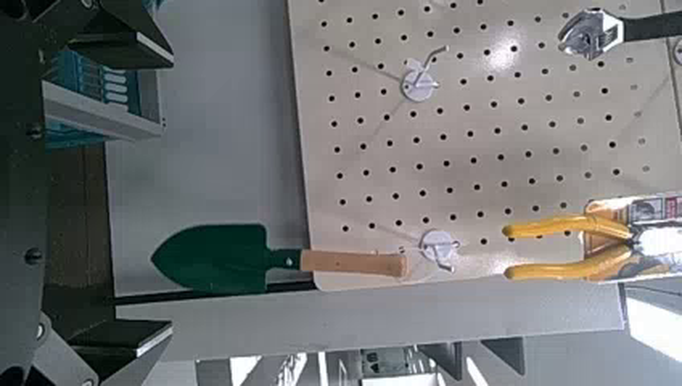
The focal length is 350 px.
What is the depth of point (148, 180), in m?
0.429
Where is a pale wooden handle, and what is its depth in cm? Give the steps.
Location: (327, 261)
Edges: (301, 261), (405, 266)
Size in the image = √((405 - 301)² + (266 - 261)²) = 104 px
Real size ≈ 9.0 cm
Distance = focal length · real size / size in the image = 350 · 9.0 / 104 = 30.3 cm
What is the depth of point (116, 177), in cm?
43.5
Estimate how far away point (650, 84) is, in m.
0.362
